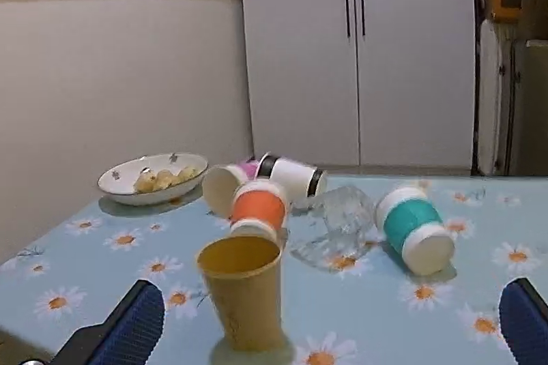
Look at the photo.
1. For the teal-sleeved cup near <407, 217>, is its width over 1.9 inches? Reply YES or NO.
YES
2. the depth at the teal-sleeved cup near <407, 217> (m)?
0.445 metres
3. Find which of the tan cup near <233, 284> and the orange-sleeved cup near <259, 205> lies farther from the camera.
The orange-sleeved cup
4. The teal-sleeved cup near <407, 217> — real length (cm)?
10.7 centimetres
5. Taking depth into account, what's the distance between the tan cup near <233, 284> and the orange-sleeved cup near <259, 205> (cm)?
19.4 centimetres
